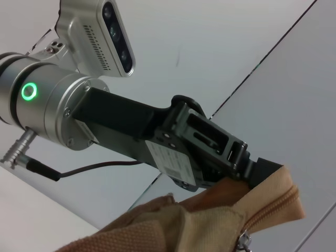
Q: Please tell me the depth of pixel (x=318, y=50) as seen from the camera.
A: 69.4 cm
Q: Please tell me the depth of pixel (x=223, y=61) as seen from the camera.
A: 76.1 cm
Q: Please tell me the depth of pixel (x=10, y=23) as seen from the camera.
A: 61.1 cm
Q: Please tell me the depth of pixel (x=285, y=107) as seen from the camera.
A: 66.3 cm
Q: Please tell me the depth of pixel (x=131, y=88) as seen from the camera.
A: 71.2 cm
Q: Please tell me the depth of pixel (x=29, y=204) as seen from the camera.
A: 60.7 cm
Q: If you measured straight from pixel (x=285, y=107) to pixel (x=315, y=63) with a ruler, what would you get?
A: 11.9 cm
